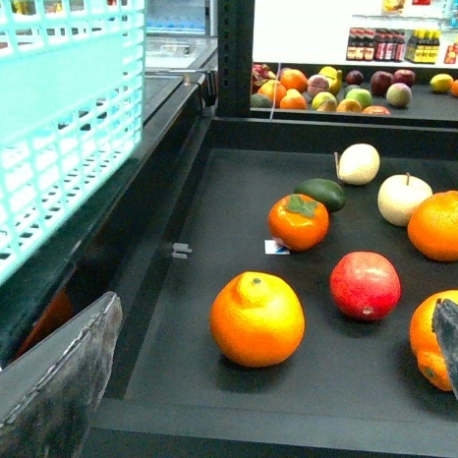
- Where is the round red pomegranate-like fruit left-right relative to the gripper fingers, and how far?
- Just about 13.9 centimetres right.
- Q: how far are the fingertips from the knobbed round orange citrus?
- I estimate 29.8 centimetres.
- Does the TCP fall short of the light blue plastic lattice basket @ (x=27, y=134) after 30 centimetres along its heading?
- no
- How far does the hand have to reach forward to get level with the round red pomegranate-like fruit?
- 28.5 centimetres.
